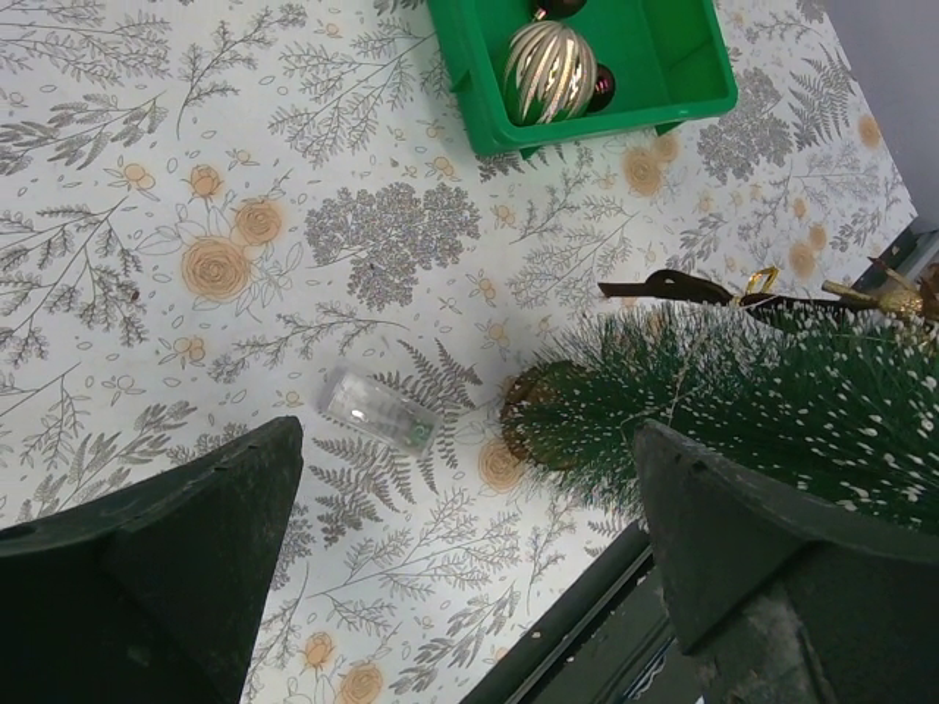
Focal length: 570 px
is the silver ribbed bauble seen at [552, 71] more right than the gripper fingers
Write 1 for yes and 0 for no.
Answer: 1
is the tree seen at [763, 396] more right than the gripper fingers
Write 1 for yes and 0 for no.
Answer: 1
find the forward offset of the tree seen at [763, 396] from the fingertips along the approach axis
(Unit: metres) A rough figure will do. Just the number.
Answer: 0.04
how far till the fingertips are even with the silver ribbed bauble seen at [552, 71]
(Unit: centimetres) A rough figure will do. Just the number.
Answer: 32
